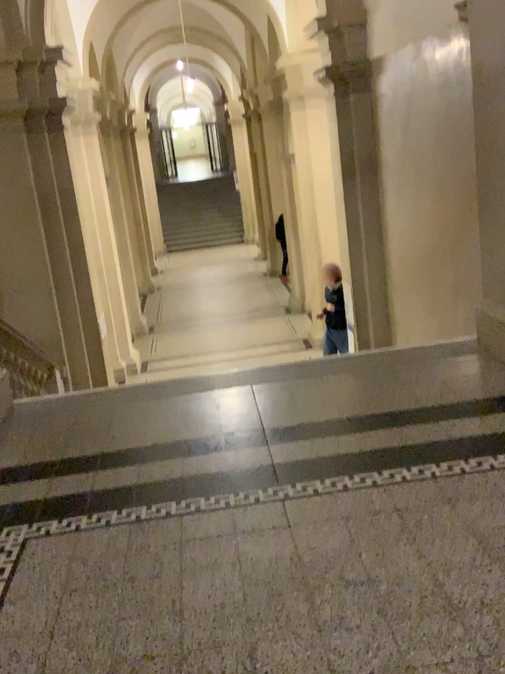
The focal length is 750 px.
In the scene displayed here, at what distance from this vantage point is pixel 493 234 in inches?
154

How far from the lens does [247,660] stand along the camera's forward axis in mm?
2096

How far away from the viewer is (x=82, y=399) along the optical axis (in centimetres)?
432

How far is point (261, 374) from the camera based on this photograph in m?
4.28

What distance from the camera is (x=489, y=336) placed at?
414 cm

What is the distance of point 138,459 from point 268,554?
42.3 inches

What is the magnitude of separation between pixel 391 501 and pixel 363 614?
25.7 inches

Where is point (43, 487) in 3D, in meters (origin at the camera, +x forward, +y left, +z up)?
(3.30, 0.91, -0.66)

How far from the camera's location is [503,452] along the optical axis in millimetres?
3127

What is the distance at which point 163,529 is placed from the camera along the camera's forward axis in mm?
2820

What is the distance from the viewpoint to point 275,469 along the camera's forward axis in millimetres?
3146

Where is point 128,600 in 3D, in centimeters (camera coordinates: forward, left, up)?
(241, 40, -83)

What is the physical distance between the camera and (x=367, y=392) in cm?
393

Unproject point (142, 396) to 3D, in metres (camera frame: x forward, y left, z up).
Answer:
(4.23, 0.62, -0.33)
